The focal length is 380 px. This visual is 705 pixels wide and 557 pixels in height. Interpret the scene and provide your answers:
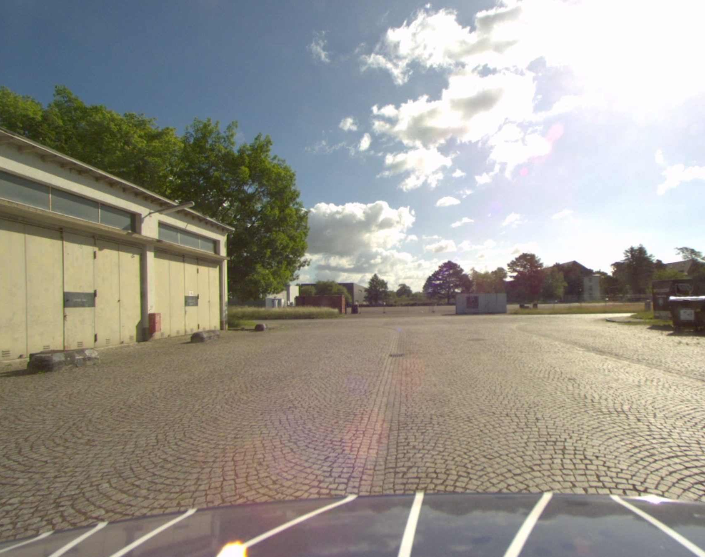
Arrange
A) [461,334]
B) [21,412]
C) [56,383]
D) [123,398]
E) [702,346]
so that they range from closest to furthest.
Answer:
[21,412] → [123,398] → [56,383] → [702,346] → [461,334]

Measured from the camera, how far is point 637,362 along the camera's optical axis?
884 cm

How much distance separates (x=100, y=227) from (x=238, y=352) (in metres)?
6.13

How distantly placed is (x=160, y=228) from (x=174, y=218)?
85 cm

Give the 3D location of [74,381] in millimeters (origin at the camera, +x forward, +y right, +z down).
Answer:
(8991, -5596, 2188)

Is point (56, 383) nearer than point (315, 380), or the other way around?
point (315, 380)

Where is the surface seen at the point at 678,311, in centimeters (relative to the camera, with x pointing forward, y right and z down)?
(1324, 1333, 130)

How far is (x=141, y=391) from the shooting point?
25.8 feet

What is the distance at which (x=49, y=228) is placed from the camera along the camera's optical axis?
1255cm

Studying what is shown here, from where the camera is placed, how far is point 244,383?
8.22 metres

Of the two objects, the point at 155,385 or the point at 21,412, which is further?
the point at 155,385

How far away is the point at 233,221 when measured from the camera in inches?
1076

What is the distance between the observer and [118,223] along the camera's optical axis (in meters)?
15.9

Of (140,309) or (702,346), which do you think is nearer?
(702,346)

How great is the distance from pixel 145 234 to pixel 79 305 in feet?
12.5

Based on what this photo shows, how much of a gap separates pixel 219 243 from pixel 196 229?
2288 millimetres

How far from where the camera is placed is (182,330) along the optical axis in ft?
60.3

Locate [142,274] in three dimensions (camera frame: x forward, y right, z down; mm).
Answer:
(16152, -7622, -67)

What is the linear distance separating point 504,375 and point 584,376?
1764mm

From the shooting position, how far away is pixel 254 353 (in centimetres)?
1296

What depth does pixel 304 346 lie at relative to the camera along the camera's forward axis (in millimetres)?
14459

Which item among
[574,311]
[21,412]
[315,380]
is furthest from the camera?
[574,311]

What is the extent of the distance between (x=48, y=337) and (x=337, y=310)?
113ft
